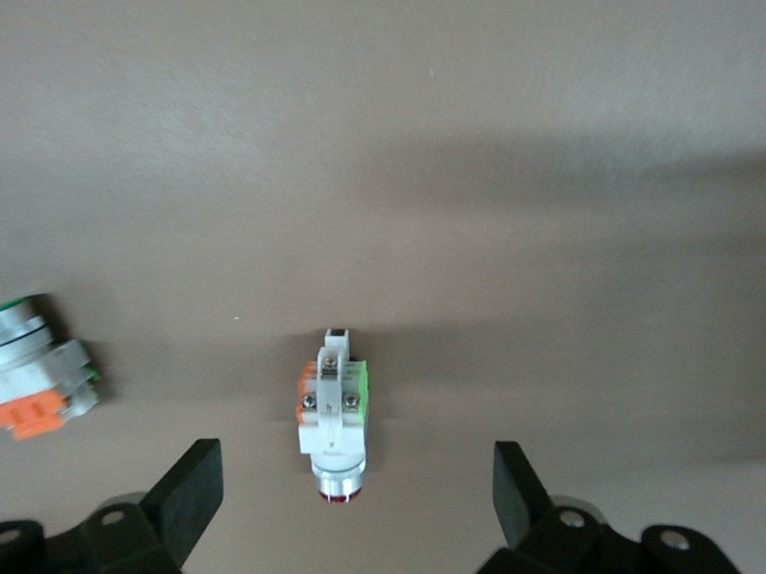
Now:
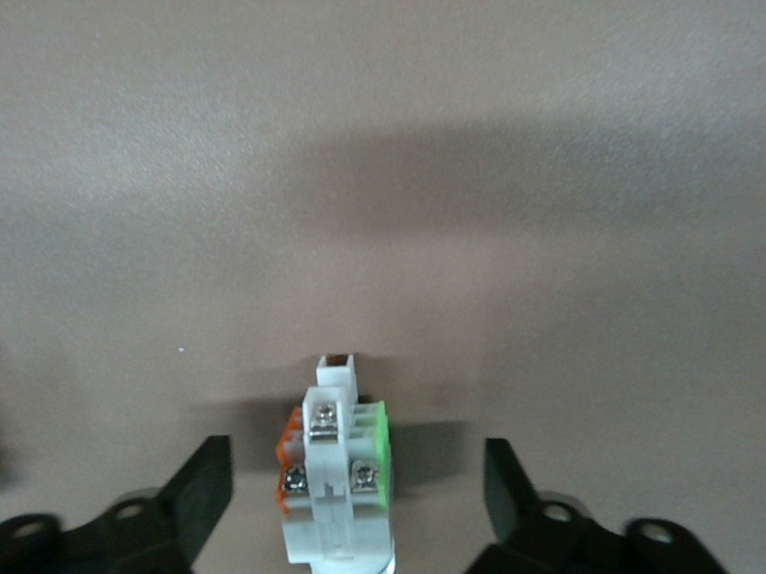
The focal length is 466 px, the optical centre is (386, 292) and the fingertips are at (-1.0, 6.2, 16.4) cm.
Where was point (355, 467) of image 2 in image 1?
[346, 396]
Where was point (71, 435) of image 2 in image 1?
[156, 368]
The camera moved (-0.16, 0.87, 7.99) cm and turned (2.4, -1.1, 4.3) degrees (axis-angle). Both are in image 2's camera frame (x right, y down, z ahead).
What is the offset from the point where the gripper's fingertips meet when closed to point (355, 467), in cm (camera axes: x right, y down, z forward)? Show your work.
Match in image 1: (346, 396)
Lens distortion: small
Corrected for the turn = (346, 396) rotated by (-2.4, 1.1, -4.3) degrees = (363, 419)
Shift in y = 419 - 467 = -48 px
Pixels from centre = 419 - 292 = 127 px
Depth = (focal length * move down - pixels from centre * move ahead) / shift = (466 * 0.87 - 127 * 7.99) / (-48) = (405.42 - 1014.73) / (-48) = -609.31 / (-48) = 12.7 cm
Right of the camera = (x - centre x) * depth / focal length = (355 - 386) * 12.7 / 466 = -0.8 cm
Down from the camera = (y - centre y) * depth / focal length = (467 - 292) * 12.7 / 466 = 4.8 cm
From the fingertips = (right, down, depth) - fingertips = (-0.8, 4.8, 12.7) - (-1.0, 6.2, 16.4) = (0.2, -1.4, -3.7) cm
If I closed now, would that point be between the fingertips? maybe
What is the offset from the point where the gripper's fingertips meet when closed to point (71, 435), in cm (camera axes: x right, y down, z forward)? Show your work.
Match in image 1: (156, 368)
Lens distortion: small
Corrected for the turn = (156, 368) rotated by (-2.4, 1.1, -4.3) degrees = (172, 404)
Shift in x = 172 - 71 = 101 px
Pixels from centre = 172 - 386 = -214 px
Depth = (focal length * move right - pixels from centre * move ahead) / shift = (466 * (-0.16) - (-214) * 7.99) / 101 = (-74.56 - (-1709.86)) / 101 = 1635.3 / 101 = 16.2 cm
Right of the camera ~ -11.1 cm
Down from the camera ~ 5.1 cm
From the fingertips = (right, down, depth) - fingertips = (-11.1, 5.1, 16.2) - (-1.0, 6.2, 16.4) = (-10.1, -1.1, -0.2) cm
If I closed now, would that point be between the fingertips? no
